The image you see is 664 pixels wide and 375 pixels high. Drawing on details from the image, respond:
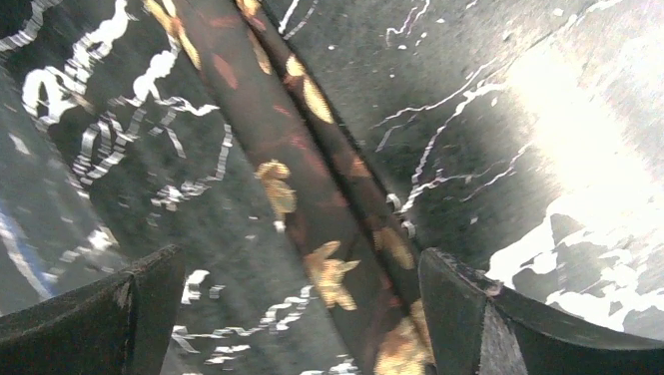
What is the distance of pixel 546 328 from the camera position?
0.246ft

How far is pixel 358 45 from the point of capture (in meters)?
0.179

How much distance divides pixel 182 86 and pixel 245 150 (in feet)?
0.147

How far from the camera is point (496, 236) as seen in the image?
173 mm

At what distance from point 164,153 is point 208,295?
0.254 feet

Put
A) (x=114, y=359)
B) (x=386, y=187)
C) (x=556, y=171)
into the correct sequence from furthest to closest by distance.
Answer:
1. (x=386, y=187)
2. (x=556, y=171)
3. (x=114, y=359)

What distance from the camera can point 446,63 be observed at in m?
0.169

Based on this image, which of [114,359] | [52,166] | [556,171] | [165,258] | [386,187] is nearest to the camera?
[114,359]

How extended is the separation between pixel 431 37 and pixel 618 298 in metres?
0.121

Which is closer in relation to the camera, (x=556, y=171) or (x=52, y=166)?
(x=556, y=171)

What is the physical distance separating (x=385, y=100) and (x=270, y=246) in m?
0.087

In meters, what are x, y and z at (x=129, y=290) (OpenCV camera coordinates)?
(-0.050, 0.026, 0.105)

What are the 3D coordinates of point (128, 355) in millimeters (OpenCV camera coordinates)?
(-50, 42, 104)

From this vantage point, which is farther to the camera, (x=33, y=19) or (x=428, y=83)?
(x=33, y=19)

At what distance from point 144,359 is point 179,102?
0.440ft

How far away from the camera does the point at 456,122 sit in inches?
6.73

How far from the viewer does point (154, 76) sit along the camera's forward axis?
0.214 m

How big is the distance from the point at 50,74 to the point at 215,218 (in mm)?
126

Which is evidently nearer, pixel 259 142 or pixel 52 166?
pixel 259 142

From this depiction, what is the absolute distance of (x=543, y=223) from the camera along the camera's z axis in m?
0.166

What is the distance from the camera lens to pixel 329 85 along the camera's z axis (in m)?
0.185

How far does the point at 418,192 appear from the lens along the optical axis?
0.591ft

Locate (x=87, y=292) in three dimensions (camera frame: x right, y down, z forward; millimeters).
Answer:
(-57, 24, 98)
